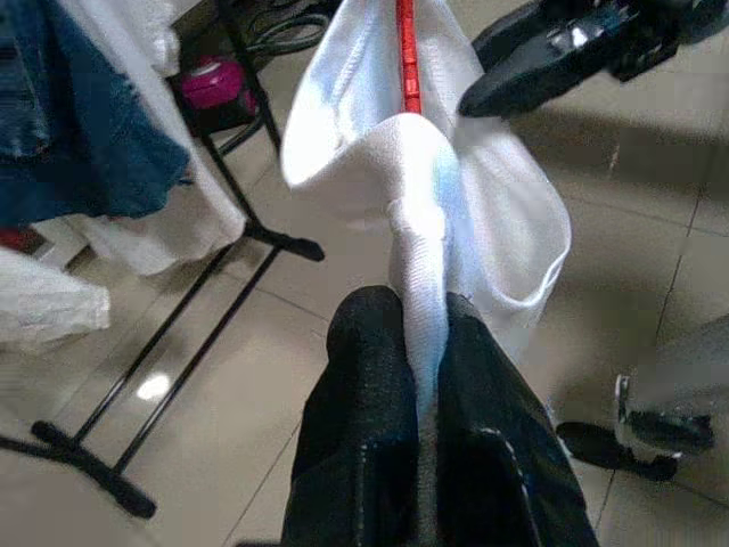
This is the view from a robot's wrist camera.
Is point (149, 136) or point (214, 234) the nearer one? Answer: Point (149, 136) is in front.
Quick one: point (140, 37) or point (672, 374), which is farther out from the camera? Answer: That's point (140, 37).
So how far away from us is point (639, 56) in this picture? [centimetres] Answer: About 20.8 cm from the camera.
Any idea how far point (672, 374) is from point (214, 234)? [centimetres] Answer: Looks like 82.5 cm.
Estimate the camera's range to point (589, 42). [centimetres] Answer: 20.1 cm.
